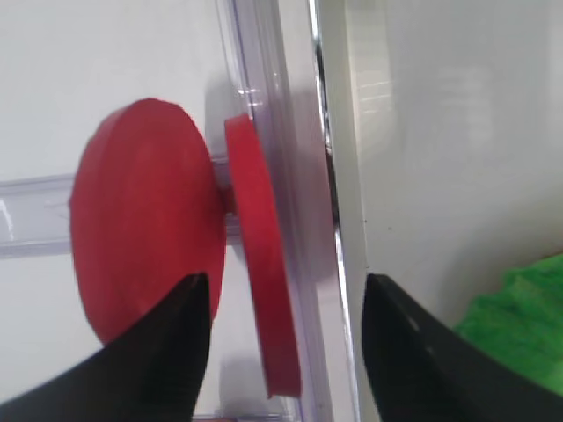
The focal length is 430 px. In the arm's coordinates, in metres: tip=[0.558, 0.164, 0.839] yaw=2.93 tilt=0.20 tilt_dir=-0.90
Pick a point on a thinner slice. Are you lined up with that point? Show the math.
Thinner slice: at (259, 264)
Going straight down, the gripper lands at: (286, 291)
Offset right in the image: about -0.003 m
Offset up in the image: about 0.018 m
Image right, in the arm's axes = (cos(yaw), sin(yaw)) = (cos(2.93), sin(2.93)) = (-0.978, 0.210)
Image up, in the arm's axes = (-sin(yaw), cos(yaw)) = (-0.210, -0.978)
Move = offset right * image right + offset up * image up = -0.003 * (-0.978, 0.210) + 0.018 * (-0.210, -0.978) = (-0.001, -0.018) m
Target = tip + move = (0.558, 0.164) + (-0.001, -0.018) = (0.557, 0.146) m
Length of the move = sqrt((-0.001)^2 + (-0.018)^2) = 0.018 m
Lined up (within 0.02 m)? 0.018 < 0.02, so yes
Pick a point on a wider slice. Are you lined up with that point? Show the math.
Wider slice: at (145, 237)
Going straight down, the gripper lands at: (286, 291)
Offset right in the image: about -0.036 m
Offset up in the image: about 0.018 m
Image right, in the arm's axes = (cos(yaw), sin(yaw)) = (cos(2.93), sin(2.93)) = (-0.978, 0.210)
Image up, in the arm's axes = (-sin(yaw), cos(yaw)) = (-0.210, -0.978)
Move = offset right * image right + offset up * image up = -0.036 * (-0.978, 0.210) + 0.018 * (-0.210, -0.978) = (0.031, -0.025) m
Target = tip + move = (0.558, 0.164) + (0.031, -0.025) = (0.589, 0.139) m
Length of the move = sqrt(0.031^2 + (-0.025)^2) = 0.040 m
Lined up (within 0.02 m)? 0.040 >= 0.02, so no
